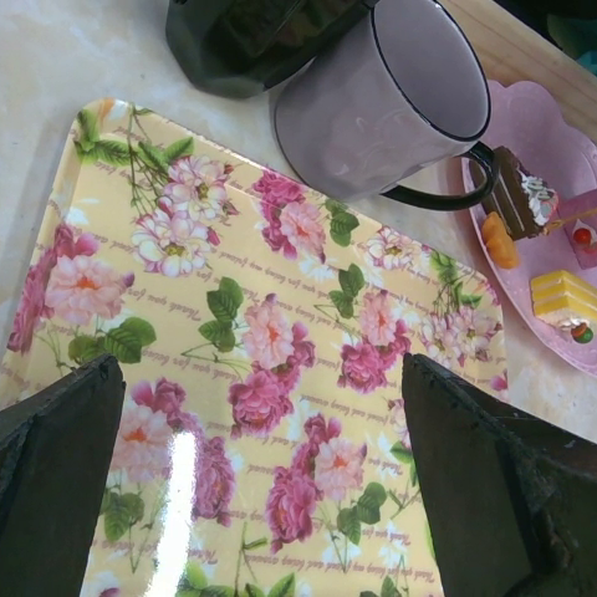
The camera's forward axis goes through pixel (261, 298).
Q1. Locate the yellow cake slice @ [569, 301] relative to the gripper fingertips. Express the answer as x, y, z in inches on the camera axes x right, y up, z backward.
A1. 9.0, 0.7, -9.7

